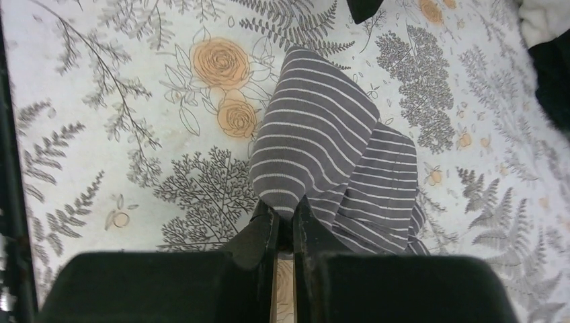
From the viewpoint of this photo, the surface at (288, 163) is 5 in away.
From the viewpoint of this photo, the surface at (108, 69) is 7 in away.
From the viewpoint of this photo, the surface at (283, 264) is 4 in away.
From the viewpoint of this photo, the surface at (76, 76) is 6 in away.
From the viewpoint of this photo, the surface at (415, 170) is 8 in away.
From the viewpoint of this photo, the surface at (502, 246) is 10 in away.
